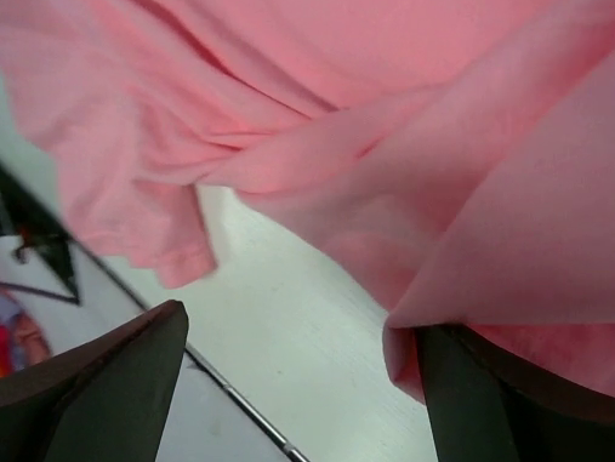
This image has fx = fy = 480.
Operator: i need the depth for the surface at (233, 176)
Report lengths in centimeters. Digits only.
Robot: 19.7
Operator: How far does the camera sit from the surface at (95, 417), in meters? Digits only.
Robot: 0.087
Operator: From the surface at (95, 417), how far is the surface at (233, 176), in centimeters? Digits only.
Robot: 12.4
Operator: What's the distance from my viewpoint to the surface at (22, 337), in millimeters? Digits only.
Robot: 743
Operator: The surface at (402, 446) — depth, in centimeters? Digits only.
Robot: 25.2
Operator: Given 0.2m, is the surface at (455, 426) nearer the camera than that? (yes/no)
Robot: yes
